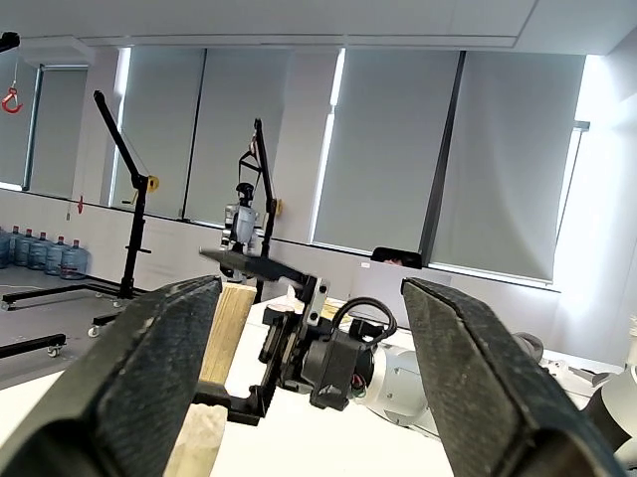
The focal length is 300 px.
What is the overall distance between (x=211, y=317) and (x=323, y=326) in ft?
0.488

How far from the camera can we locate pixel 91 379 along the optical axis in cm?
5.1

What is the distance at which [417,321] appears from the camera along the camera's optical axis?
90 millimetres

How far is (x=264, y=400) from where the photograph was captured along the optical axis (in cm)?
22.4

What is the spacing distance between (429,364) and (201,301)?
2.54 inches

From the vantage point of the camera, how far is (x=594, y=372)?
84.0cm

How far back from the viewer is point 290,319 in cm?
22.9

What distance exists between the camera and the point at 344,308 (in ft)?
0.901

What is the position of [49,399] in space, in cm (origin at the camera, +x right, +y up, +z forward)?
(-4.2, -2.2, 4.7)

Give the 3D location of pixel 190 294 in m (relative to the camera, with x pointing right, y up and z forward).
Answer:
(-0.033, -0.009, 0.078)

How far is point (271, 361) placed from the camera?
0.219m

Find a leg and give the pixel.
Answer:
(214, 369)

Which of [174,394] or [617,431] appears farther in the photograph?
[617,431]

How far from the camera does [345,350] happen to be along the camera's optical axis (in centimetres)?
19.9

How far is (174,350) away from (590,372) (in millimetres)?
1118

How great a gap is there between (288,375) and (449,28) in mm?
2320

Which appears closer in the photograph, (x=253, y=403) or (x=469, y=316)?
(x=469, y=316)
